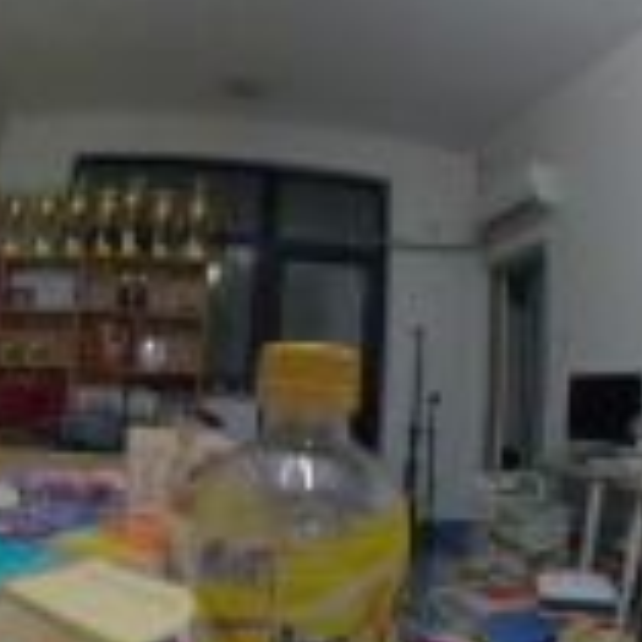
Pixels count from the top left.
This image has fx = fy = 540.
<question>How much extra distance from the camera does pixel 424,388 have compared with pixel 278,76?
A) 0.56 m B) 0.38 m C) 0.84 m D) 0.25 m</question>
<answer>A) 0.56 m</answer>
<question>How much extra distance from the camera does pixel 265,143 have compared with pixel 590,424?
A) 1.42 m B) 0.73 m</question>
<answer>A) 1.42 m</answer>
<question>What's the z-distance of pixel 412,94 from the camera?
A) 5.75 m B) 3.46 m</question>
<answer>B) 3.46 m</answer>
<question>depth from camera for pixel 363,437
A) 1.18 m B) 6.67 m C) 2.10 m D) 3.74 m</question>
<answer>D) 3.74 m</answer>
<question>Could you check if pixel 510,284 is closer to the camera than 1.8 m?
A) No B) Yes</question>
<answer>A) No</answer>
